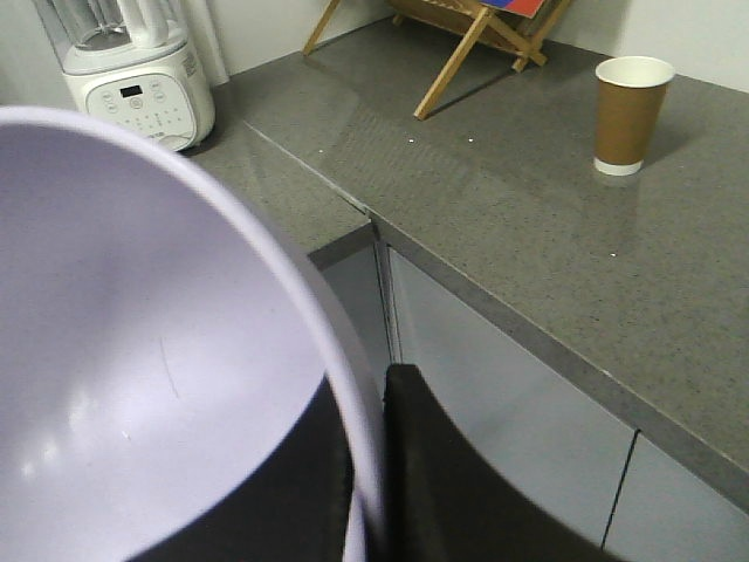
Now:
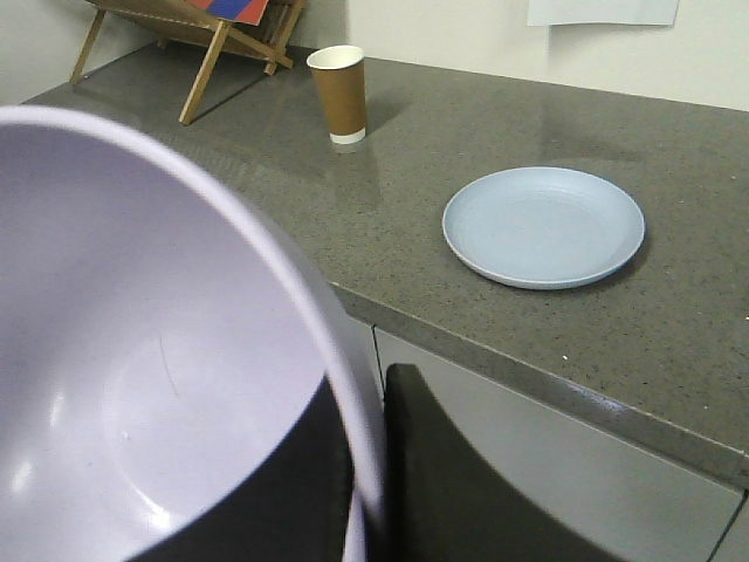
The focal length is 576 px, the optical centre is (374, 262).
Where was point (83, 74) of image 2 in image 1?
[316, 44]
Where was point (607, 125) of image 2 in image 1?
out of view
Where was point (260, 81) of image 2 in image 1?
[505, 77]
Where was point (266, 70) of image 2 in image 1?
[514, 66]
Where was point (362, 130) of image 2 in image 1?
[639, 162]
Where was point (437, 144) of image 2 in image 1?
[742, 198]
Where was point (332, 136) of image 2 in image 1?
[598, 162]
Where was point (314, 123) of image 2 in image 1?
[571, 140]
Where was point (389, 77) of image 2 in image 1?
[668, 95]
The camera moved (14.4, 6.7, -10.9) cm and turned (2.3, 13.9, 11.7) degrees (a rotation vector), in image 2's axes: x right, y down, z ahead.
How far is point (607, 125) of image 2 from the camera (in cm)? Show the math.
In image 1: out of view, so can't triangulate
Depth by eye ~ 87.8 cm
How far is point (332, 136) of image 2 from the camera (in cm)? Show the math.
In image 1: (598, 162)
Lens distortion: small
Without the rotation = (598, 162) rotated by (-2.3, -13.9, -11.7) degrees = (428, 164)
Parallax in x = 428 - 332 = 96 px
Pixels from centre = 428 - 374 = 54 px
Depth = (focal length * move right - pixels from centre * move ahead) / parallax = (576 * 14.4 - 54 * (-10.9)) / 96 = (8294.4 - (-588.6)) / 96 = 8883 / 96 = 92.5 cm
